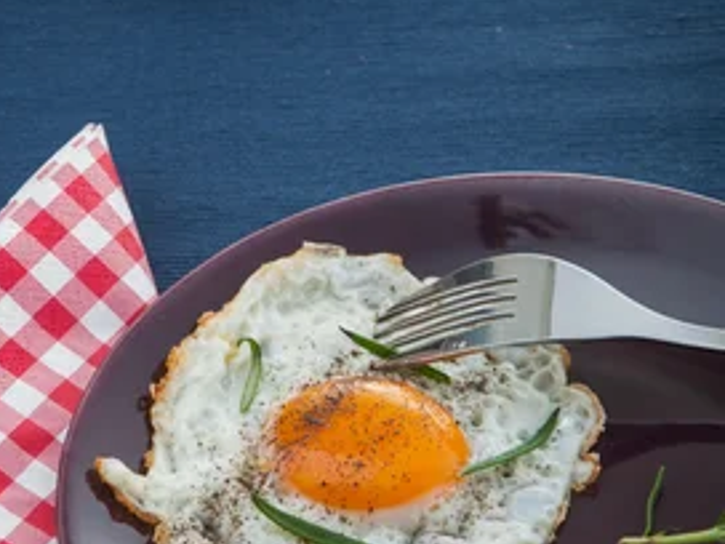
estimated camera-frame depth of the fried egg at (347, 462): 76 centimeters
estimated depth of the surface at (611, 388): 79 centimeters
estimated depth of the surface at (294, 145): 88 centimeters
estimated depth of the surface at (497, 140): 88 centimeters
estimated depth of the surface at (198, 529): 75 centimeters
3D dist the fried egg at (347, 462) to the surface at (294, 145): 15 centimeters
